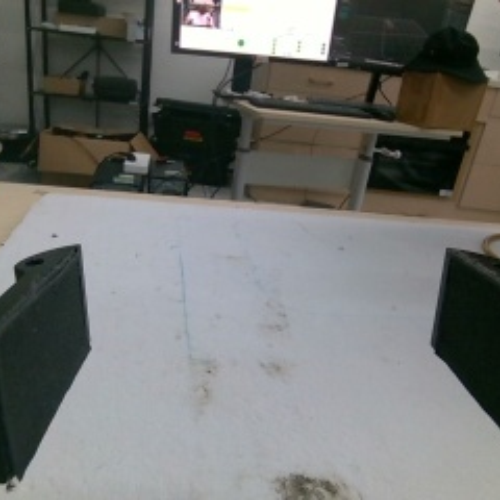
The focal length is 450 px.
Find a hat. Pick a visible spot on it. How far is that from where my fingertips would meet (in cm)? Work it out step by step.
Where the fingertips would meet: at (255, 280), depth ≈ 11.4 cm
Hat: at (448, 55), depth ≈ 151.2 cm
Ahead = object depth - fingertip depth = 151.2 - 11.4 = 139.8 cm
Right of the fingertips ≈ 77.1 cm
Down from the fingertips ≈ -66.4 cm
Distance = √(ahead² + right² + down²) = √(139.8² + 77.1² + (-66.4)²) = 172.9 cm
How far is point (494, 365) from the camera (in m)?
0.083
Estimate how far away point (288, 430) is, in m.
0.200
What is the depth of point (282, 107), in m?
1.586
